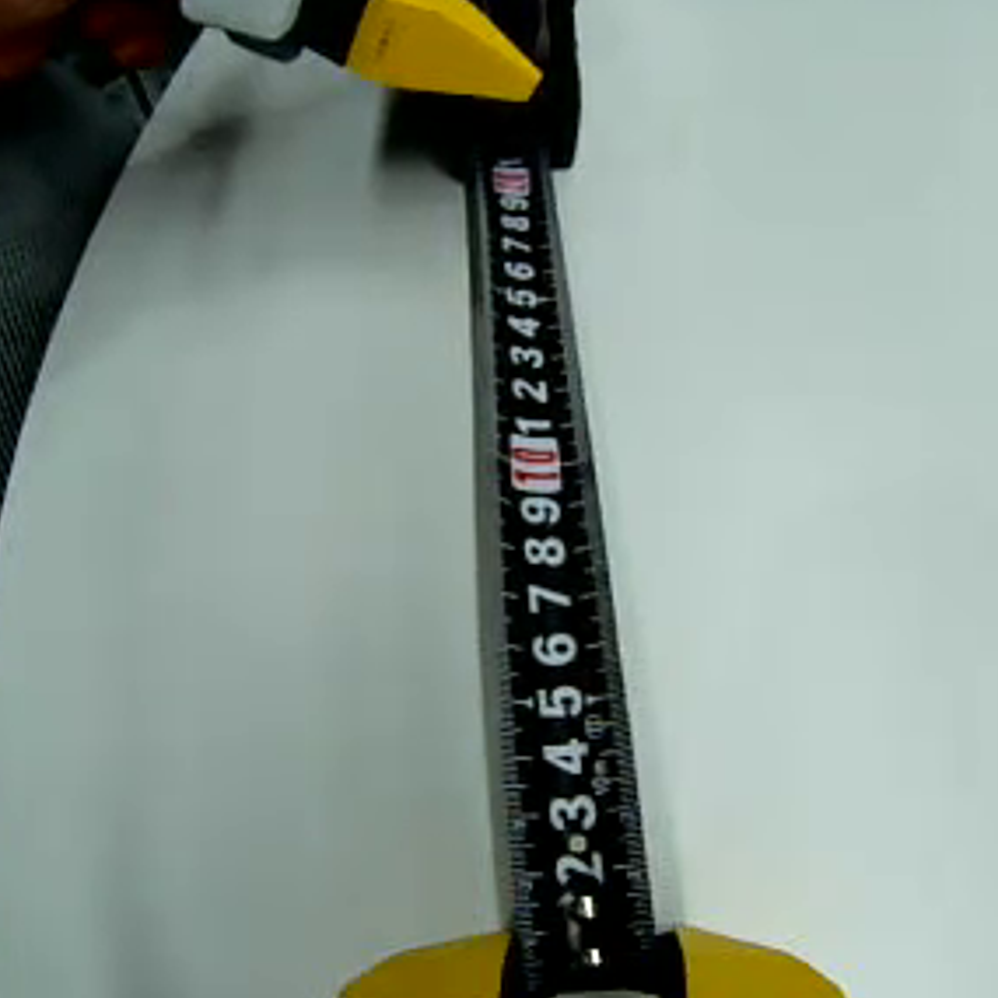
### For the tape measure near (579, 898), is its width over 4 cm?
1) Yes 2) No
2

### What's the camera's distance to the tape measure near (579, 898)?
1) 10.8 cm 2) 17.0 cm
1

